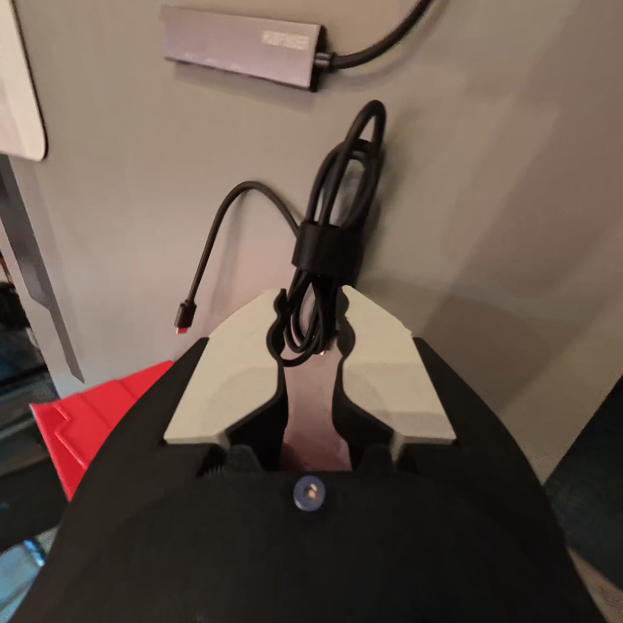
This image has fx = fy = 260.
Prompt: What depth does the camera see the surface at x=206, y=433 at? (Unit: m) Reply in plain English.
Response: The surface at x=206, y=433 sits about 0.063 m away.

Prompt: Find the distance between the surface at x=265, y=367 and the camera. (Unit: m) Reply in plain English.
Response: Somewhere near 0.081 m.

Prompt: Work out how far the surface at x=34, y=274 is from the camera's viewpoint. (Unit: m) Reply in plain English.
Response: Around 0.406 m.

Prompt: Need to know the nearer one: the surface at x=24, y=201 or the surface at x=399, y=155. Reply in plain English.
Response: The surface at x=399, y=155.

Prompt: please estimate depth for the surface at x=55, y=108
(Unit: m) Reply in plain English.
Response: Depth: 0.235 m.

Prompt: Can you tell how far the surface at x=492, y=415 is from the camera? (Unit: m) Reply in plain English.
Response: About 0.067 m.

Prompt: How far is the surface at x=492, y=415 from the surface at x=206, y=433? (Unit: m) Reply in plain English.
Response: 0.072 m

